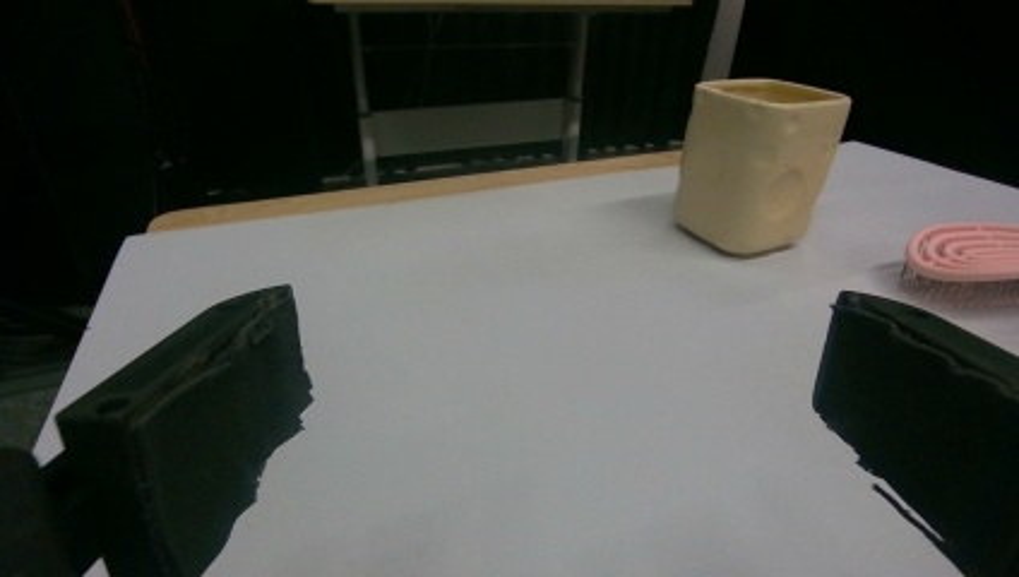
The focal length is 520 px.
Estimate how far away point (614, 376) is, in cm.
27.2
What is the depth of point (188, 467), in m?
0.06
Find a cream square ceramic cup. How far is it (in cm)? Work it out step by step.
Pixel: (765, 126)
Opposite edges: (684, 151), (823, 181)
Span in the image = √((823 − 684)² + (181 − 151)²) = 142 px
Physical span ≈ 9.8 cm
Distance = focal length × physical span ÷ span in the image = 520 × 9.8 ÷ 142 = 35.9 cm
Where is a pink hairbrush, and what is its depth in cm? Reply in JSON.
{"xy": [960, 270], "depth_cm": 32.0}
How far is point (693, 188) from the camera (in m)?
0.40
